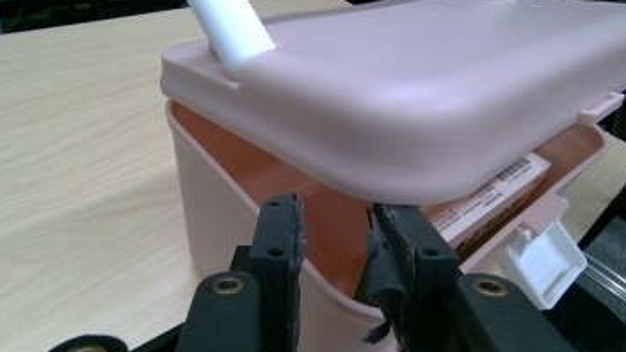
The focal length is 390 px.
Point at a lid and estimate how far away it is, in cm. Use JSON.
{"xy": [408, 89], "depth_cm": 9.6}
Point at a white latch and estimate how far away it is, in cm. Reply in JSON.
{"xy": [541, 260], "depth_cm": 17.7}
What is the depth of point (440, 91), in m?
0.096
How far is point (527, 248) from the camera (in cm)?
17.3
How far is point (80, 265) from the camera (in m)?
0.262
